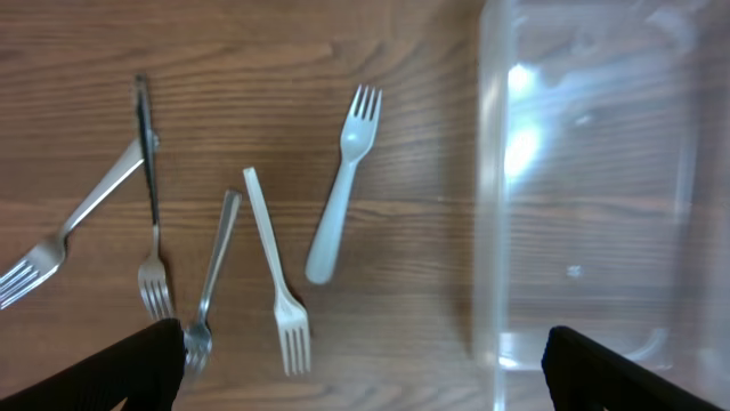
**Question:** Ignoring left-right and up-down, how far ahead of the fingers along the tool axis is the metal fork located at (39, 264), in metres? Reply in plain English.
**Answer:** The approach-axis offset between the TCP and the metal fork located at (39, 264) is 0.191 metres.

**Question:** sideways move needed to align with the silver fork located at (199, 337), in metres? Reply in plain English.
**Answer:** In the left-right direction, the silver fork located at (199, 337) is displaced from the claw by 0.145 metres to the left.

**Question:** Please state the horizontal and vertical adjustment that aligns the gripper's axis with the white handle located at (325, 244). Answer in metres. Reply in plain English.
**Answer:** Aligning the claw with the white handle located at (325, 244) in the tool frame takes 0.033 metres to the left and 0.089 metres down.

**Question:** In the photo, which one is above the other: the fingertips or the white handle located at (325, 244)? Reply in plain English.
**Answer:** In the photo, the white handle located at (325, 244) is above the fingertips.

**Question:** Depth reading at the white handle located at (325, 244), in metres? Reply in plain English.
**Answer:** The white handle located at (325, 244) has a depth from the camera of 0.303 metres.

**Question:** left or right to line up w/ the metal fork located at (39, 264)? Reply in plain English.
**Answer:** The lateral correction needed for the metal fork located at (39, 264) is to the left.

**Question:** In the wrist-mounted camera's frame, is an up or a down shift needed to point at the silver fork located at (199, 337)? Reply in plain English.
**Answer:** The gripper, to aim squarely at the silver fork located at (199, 337), must move in the image down.

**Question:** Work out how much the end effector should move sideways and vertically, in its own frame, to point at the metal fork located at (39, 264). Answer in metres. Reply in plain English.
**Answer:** The alignment correction needed for the metal fork located at (39, 264) in the gripper's own frame is 0.283 metres to the left and 0.112 metres down.

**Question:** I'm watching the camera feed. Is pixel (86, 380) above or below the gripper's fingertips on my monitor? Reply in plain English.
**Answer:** Pixel (86, 380) appears below the gripper's fingertips in the image.

